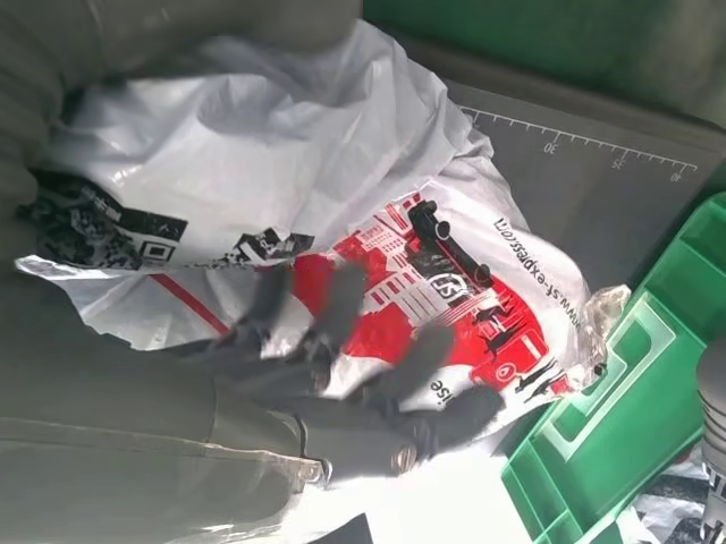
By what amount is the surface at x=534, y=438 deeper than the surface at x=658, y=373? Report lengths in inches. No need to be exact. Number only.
5

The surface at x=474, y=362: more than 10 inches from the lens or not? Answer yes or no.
no

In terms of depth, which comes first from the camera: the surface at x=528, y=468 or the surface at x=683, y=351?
surface at x=683, y=351

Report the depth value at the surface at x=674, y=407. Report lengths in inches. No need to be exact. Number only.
15

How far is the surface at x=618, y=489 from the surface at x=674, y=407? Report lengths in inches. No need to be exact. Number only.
4

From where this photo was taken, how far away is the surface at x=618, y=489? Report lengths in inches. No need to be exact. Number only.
16

